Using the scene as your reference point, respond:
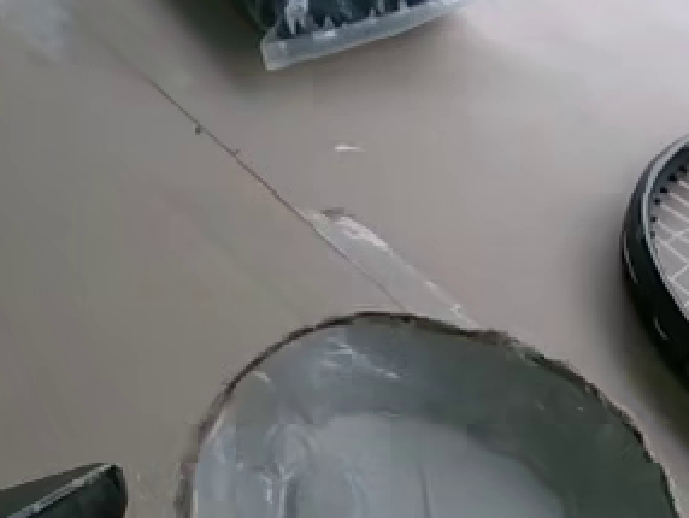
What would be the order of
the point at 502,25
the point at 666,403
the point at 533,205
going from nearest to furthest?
the point at 666,403 < the point at 533,205 < the point at 502,25

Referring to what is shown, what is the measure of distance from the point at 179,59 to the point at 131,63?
2.1 cm

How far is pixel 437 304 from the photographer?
0.341 m

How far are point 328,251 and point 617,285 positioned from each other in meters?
0.108

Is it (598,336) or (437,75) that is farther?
(437,75)

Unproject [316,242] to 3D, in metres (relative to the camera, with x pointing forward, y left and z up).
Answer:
(0.361, 0.010, 0.005)

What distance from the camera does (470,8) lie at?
19.37 inches

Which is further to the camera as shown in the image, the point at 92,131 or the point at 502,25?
the point at 502,25

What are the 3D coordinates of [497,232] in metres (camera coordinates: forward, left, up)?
(0.371, -0.059, 0.010)

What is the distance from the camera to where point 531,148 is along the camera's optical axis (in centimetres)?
41.2

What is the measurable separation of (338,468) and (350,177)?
306 millimetres

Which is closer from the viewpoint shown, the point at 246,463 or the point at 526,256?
the point at 246,463

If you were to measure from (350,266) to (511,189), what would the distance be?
0.081 metres

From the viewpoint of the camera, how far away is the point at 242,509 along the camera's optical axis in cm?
8.2

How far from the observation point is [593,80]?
1.488ft

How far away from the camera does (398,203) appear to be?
380mm

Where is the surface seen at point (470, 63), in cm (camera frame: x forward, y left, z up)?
(45.7, -5.9, 9.0)

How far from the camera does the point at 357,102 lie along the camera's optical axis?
42.9 centimetres

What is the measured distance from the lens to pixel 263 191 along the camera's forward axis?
1.247 feet

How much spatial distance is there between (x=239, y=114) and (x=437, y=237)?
0.107m

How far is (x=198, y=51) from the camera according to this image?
450 mm

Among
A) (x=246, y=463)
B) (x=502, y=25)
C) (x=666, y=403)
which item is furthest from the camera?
(x=502, y=25)

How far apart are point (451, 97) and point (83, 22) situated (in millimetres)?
174
